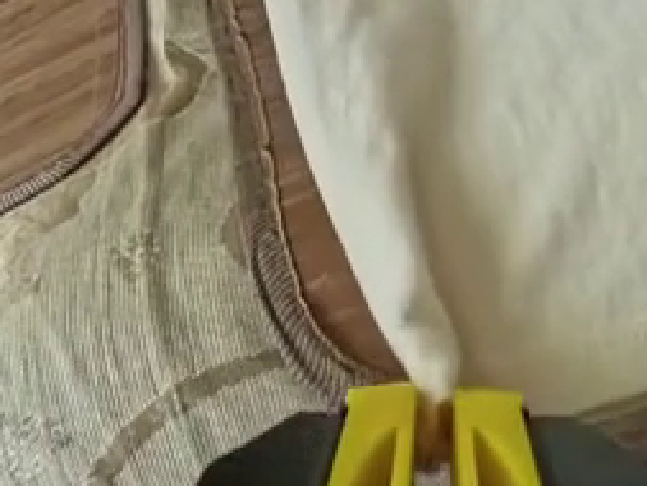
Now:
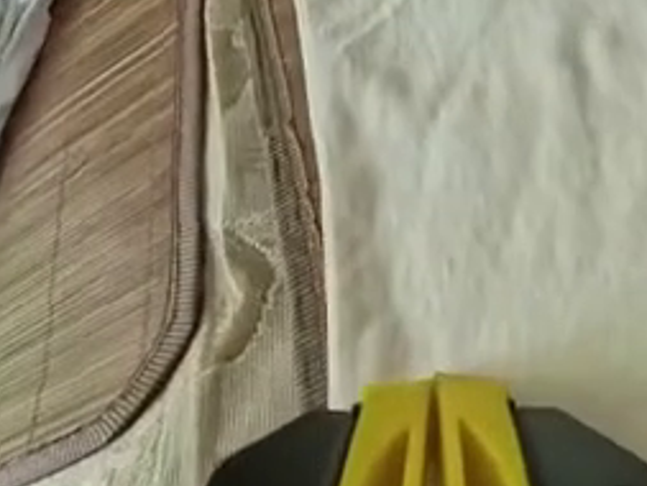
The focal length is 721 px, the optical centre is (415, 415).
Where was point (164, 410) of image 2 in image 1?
[115, 149]
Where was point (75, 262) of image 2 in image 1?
[20, 76]
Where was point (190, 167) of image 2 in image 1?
[134, 2]
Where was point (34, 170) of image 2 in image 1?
out of view
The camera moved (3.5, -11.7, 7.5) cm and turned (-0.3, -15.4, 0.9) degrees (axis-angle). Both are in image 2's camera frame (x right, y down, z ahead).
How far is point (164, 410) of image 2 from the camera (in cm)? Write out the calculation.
Same point in image 1: (115, 149)
Lens distortion: too large to triangulate
Depth ≈ 24.4 cm
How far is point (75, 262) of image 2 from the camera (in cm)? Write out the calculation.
Same point in image 1: (20, 76)
Lens distortion: too large to triangulate
Depth ≈ 31.3 cm
